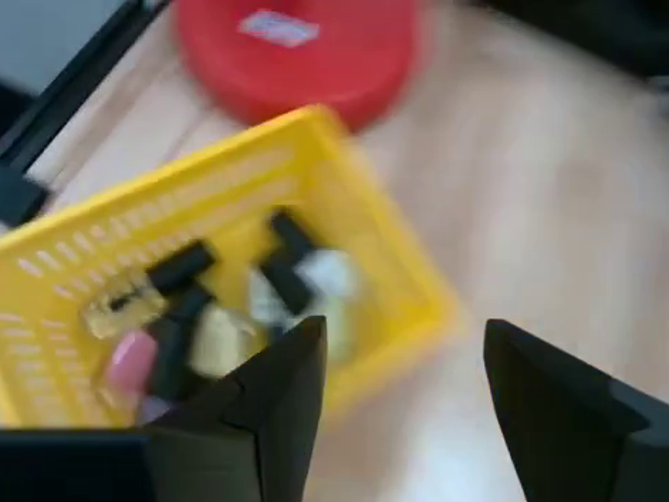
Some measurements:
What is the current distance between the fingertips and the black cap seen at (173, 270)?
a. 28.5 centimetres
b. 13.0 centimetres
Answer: b. 13.0 centimetres
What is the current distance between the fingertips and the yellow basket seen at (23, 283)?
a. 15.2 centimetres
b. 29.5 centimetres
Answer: a. 15.2 centimetres
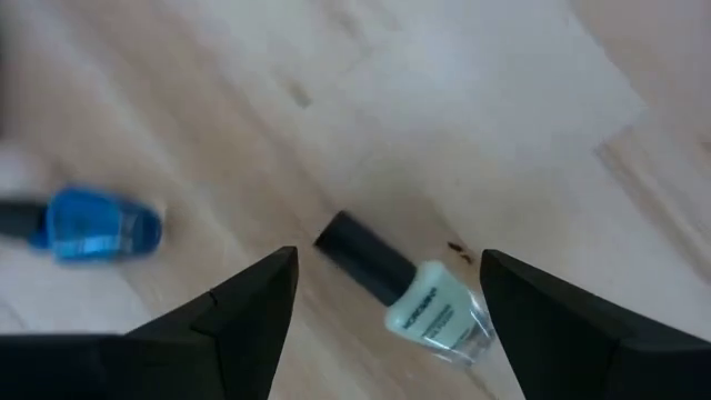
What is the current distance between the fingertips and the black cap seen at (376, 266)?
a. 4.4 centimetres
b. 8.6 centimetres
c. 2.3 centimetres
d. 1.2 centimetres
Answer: d. 1.2 centimetres
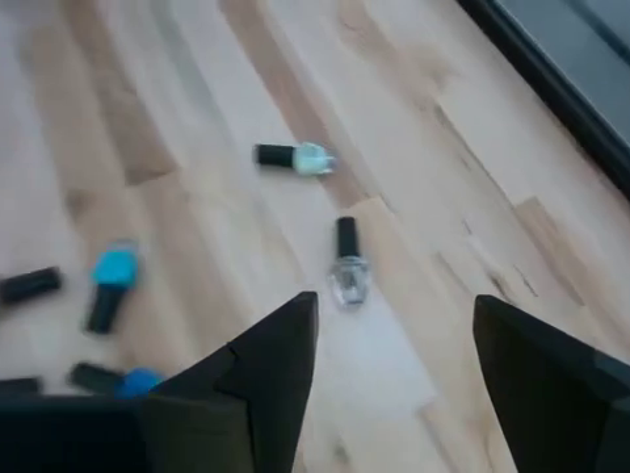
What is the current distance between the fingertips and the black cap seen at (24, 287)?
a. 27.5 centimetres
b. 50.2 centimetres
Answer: a. 27.5 centimetres
